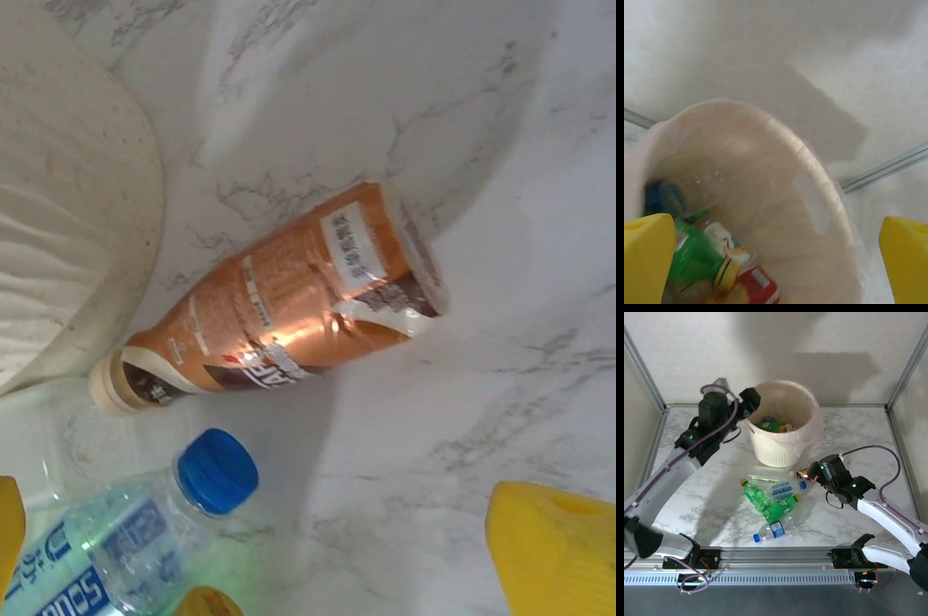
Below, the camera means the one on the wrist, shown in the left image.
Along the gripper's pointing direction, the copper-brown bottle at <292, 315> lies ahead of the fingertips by 9.0 cm.
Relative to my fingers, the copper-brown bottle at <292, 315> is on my right.
